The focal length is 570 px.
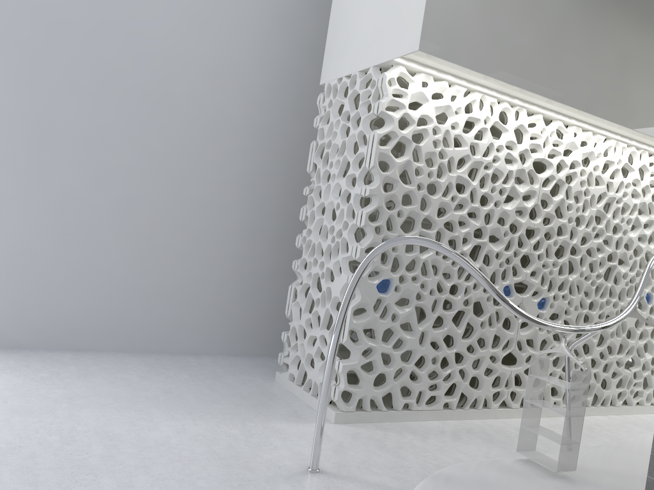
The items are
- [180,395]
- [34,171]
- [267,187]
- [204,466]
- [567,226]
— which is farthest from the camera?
[267,187]

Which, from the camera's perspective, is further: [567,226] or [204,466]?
[567,226]

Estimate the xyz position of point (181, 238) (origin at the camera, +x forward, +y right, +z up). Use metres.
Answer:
(6.33, -1.63, 0.07)

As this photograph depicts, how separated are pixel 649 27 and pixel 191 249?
17.5 feet

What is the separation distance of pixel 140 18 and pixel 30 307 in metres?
3.18

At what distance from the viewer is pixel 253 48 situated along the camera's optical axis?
654 cm

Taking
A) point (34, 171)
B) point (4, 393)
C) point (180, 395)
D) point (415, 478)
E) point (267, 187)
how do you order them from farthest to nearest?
1. point (267, 187)
2. point (34, 171)
3. point (180, 395)
4. point (4, 393)
5. point (415, 478)

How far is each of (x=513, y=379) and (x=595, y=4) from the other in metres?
3.73

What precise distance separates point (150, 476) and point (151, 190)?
11.5 feet

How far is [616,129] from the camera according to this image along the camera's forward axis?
6.05 metres

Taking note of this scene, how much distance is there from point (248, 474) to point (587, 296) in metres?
4.45

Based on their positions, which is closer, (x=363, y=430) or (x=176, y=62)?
(x=363, y=430)

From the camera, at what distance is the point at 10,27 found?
212 inches

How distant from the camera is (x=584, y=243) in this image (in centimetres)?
634

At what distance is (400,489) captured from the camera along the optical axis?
12.1ft

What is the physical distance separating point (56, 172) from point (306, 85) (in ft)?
9.86

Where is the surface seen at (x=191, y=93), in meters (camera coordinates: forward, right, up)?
(6.25, -1.49, 1.67)

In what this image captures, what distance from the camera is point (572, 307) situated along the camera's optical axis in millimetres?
6158

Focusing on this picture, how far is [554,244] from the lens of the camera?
5.99m

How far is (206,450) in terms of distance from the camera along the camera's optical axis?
386cm

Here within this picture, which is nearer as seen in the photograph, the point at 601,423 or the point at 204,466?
the point at 204,466

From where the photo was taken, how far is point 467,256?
17.6 feet

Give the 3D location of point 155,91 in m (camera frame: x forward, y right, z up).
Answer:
(6.07, -1.84, 1.64)
